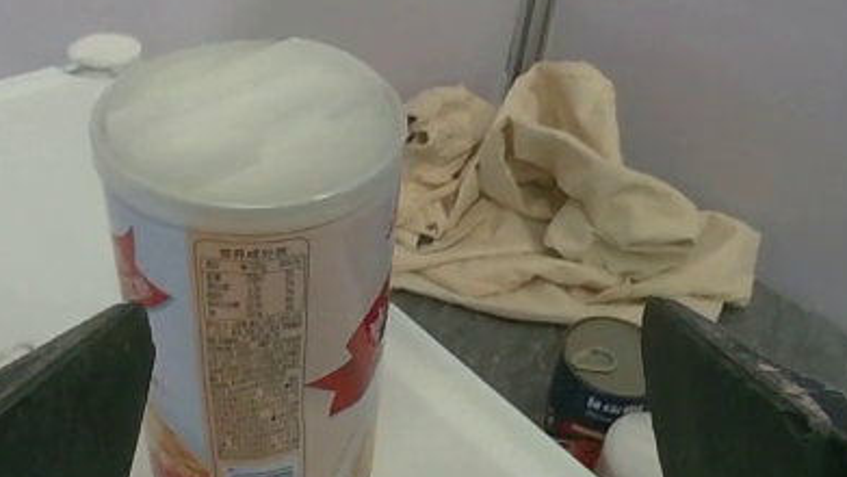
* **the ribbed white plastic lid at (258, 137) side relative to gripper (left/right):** Left
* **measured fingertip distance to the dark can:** 44 cm
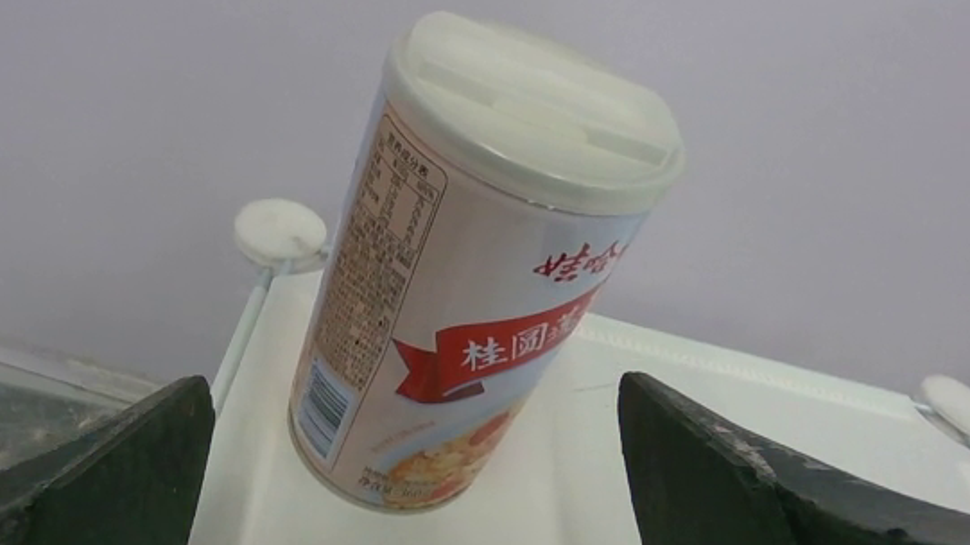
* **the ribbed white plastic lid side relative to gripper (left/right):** Right
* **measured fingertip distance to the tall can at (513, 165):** 5 cm
